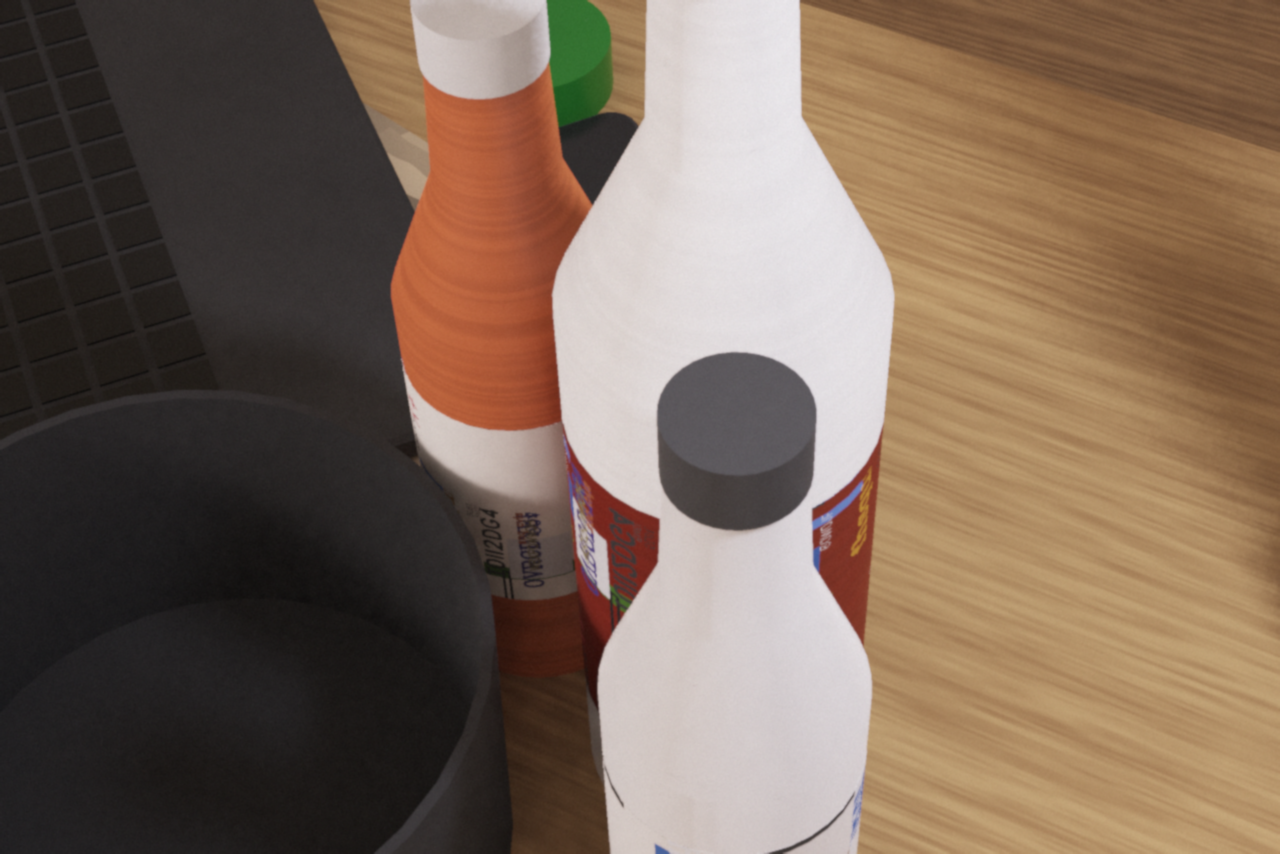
please estimate depth for the surface at (159, 37)
No need to be exact.
82cm.
How much more distant than the surface at (858, 700) is the surface at (68, 725)? No need to be exact.
17cm.
How much farther from the camera is the surface at (306, 275) than the surface at (838, 758)? No need to be exact.
27cm.
What is the distance between the camera and the bottle at (734, 638)? No need to be exact.
44cm.
Depth to the surface at (6, 41), please. No need to be exact.
82cm.
Camera distance of the surface at (246, 334)? No need to be exact.
72cm.
Measure the surface at (246, 334) to the bottle at (734, 638), straight line. No need to be exact.
32cm.
